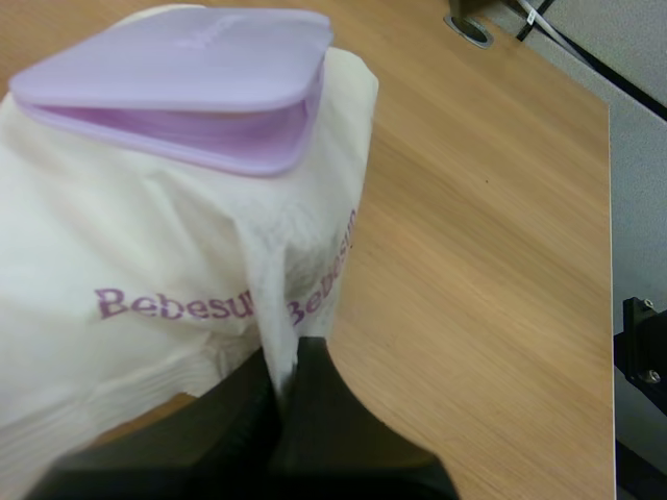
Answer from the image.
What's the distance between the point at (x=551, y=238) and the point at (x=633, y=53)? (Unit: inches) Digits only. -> 16.8
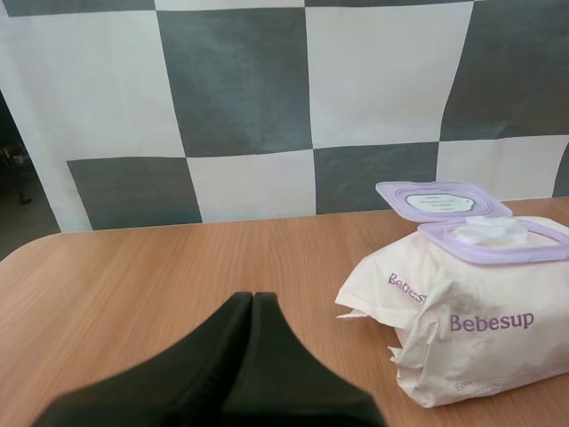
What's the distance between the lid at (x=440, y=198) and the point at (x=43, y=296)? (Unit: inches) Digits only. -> 16.4
